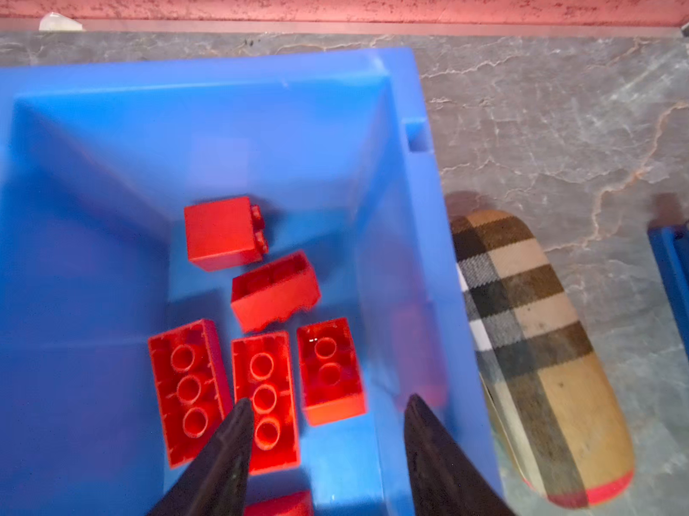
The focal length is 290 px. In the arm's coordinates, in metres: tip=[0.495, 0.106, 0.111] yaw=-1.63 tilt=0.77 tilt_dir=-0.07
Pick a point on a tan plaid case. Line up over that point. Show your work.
Tan plaid case: at (557, 420)
Where the gripper would land: (319, 386)
Error right in the image: about 0.128 m
Error up in the image: about -0.015 m
Image right, in the arm's axes = (cos(yaw), sin(yaw)) = (cos(-1.63), sin(-1.63)) = (-0.059, -0.998)
Image up, in the arm's axes = (-sin(yaw), cos(yaw)) = (0.998, -0.059)
Move = error right * image right + error up * image up = 0.128 * (-0.059, -0.998) + (-0.015) * (0.998, -0.059) = (-0.023, -0.127) m
Target = tip + move = (0.495, 0.106) + (-0.023, -0.127) = (0.472, -0.021) m
Distance to move = sqrt((-0.023)^2 + (-0.127)^2) = 0.129 m
Lined up to begin with (within 0.02 m)? 0.129 >= 0.02, so no
